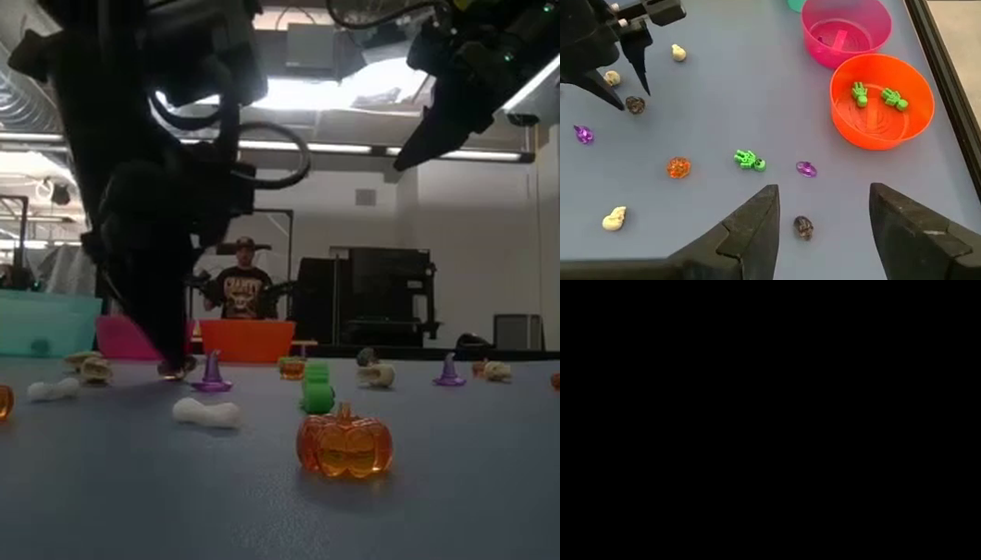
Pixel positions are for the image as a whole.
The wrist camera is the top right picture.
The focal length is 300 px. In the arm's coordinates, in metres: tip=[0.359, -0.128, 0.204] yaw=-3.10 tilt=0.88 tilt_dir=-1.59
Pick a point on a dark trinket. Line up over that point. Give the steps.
Dark trinket: pixel (802, 228)
Where the gripper would land: (789, 274)
Offset right in the image ≈ 0.012 m
Offset up in the image ≈ 0.042 m
Image right, in the arm's axes = (cos(yaw), sin(yaw)) = (cos(-3.10), sin(-3.10)) = (-0.999, -0.042)
Image up, in the arm's axes = (-sin(yaw), cos(yaw)) = (0.042, -0.999)
Move = offset right × image right + offset up × image up = 0.012 × (-0.999, -0.042) + 0.042 × (0.042, -0.999) = (-0.010, -0.042) m
Target = tip + move = (0.359, -0.128) + (-0.010, -0.042) = (0.349, -0.170) m
Distance to move = √((-0.010)² + (-0.042)²) = 0.043 m
Lined up before the move (within 0.02 m)? 0.043 ≥ 0.02, so no
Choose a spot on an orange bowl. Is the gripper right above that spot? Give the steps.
Orange bowl: pixel (916, 116)
Where the gripper would land: (789, 274)
Offset right in the image ≈ 0.147 m
Offset up in the image ≈ 0.174 m
Image right, in the arm's axes = (cos(yaw), sin(yaw)) = (cos(-3.10), sin(-3.10)) = (-0.999, -0.042)
Image up, in the arm's axes = (-sin(yaw), cos(yaw)) = (0.042, -0.999)
Move = offset right × image right + offset up × image up = 0.147 × (-0.999, -0.042) + 0.174 × (0.042, -0.999) = (-0.140, -0.180) m
Target = tip + move = (0.359, -0.128) + (-0.140, -0.180) = (0.219, -0.308) m
Distance to move = √((-0.140)² + (-0.180)²) = 0.228 m
Lined up (within 0.02 m)? 0.228 ≥ 0.02, so no
